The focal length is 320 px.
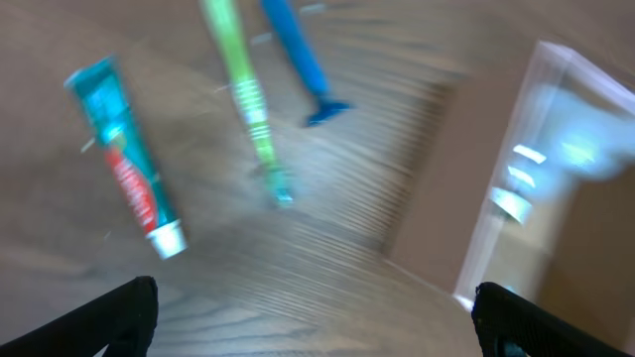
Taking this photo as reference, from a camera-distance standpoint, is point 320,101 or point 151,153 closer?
point 151,153

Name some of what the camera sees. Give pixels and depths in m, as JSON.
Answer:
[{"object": "blue razor", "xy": [302, 59], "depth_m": 0.277}, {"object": "teal-and-red toothpaste tube", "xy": [126, 163], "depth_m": 0.226}, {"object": "green toothbrush", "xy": [243, 89], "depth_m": 0.264}]

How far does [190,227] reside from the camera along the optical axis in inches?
10.00

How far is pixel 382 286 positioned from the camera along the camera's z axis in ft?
0.98

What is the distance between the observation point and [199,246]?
10.06 inches

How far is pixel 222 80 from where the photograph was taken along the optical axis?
0.26 m

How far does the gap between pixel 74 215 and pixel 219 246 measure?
105 mm

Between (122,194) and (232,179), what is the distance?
0.08 meters

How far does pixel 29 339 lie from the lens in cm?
5.9

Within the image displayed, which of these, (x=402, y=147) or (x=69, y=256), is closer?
(x=69, y=256)

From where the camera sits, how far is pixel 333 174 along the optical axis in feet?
0.94

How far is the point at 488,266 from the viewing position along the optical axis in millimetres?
329

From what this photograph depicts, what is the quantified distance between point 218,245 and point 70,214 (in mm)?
107

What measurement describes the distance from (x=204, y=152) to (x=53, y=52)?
12.5cm

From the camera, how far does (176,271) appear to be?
0.25 m

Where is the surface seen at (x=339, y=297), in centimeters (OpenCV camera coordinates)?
(1.8, 10.6, 28.7)

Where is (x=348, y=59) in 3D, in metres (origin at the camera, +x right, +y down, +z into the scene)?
(0.026, -0.108, 0.289)
